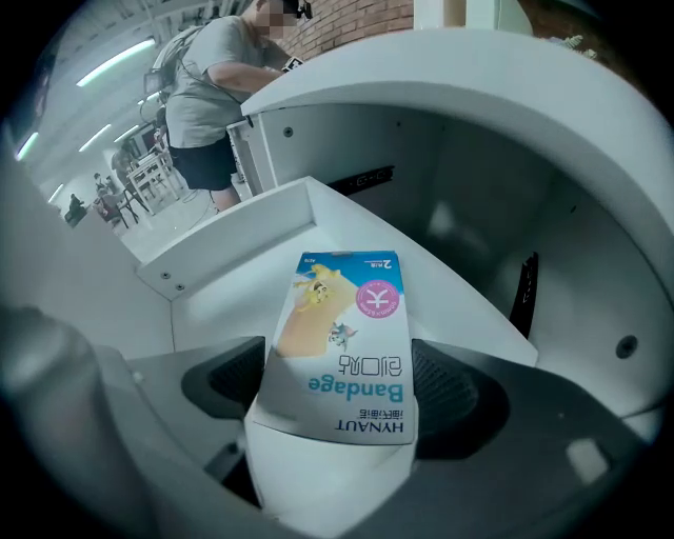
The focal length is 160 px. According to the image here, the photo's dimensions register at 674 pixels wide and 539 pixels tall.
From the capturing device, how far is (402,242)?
139mm

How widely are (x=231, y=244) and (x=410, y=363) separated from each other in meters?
0.252

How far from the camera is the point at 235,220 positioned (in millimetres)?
194

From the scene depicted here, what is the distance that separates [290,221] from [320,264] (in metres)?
0.165

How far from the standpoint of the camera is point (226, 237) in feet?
0.654

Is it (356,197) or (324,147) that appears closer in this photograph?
(324,147)

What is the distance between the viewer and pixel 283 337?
0.291 feet

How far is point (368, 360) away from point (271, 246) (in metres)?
0.223

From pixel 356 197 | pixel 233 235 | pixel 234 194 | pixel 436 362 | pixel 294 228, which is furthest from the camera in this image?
pixel 234 194

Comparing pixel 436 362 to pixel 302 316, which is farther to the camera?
pixel 302 316

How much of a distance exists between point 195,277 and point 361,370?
0.266 metres

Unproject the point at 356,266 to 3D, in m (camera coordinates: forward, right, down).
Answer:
(0.114, 0.014, 0.001)

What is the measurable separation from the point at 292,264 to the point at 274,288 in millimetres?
43

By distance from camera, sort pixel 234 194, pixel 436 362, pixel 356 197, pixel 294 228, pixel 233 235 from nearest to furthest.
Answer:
pixel 436 362 → pixel 233 235 → pixel 294 228 → pixel 356 197 → pixel 234 194

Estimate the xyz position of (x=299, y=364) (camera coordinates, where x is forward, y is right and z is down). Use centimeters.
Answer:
(7.6, -2.0, 5.3)

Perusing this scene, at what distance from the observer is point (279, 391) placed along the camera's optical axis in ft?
0.218

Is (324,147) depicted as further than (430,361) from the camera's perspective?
Yes

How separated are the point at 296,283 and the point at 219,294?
16.5 cm

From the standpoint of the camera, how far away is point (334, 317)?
0.095 metres

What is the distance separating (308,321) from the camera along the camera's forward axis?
95mm

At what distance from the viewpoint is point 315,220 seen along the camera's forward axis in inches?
10.57

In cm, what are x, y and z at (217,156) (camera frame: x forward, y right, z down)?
(65.7, -66.2, -60.5)

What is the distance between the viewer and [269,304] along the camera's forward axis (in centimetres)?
18.6
